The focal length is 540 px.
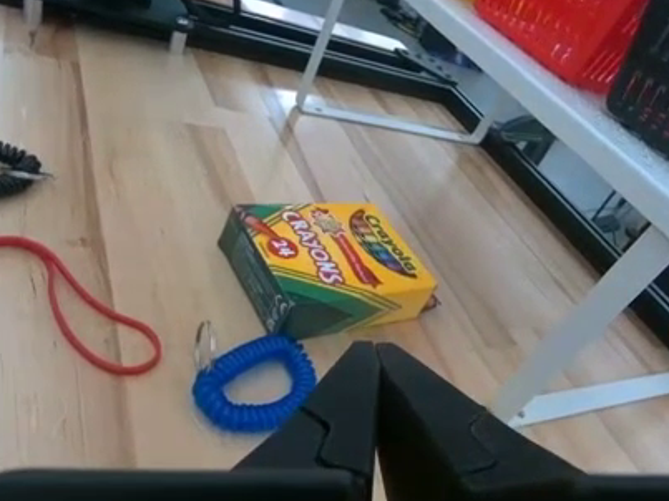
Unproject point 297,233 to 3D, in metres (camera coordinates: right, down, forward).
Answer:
(-0.019, -0.009, 0.281)

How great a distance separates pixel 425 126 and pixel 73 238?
37.6 centimetres

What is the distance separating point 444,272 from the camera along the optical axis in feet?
1.179

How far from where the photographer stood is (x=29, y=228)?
0.250 metres

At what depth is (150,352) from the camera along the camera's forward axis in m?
0.224

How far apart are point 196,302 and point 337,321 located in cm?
6.9

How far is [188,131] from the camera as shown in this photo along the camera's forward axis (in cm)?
36.9

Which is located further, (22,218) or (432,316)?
(432,316)

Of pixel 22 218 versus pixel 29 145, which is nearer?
pixel 22 218

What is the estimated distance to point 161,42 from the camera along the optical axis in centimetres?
45.9

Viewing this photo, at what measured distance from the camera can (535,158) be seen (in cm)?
55.0

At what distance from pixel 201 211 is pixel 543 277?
0.259 metres

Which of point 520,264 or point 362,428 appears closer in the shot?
point 362,428

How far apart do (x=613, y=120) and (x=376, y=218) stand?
13.4 cm

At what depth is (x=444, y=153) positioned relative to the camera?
1.700ft

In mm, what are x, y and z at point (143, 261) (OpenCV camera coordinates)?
(-93, 5, 262)

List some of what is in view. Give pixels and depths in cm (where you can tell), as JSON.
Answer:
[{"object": "crayon box", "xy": [334, 266], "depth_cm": 27.1}, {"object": "red band", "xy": [7, 243]}, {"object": "blue coil", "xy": [253, 382], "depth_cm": 23.2}]

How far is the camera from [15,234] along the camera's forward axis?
0.800ft
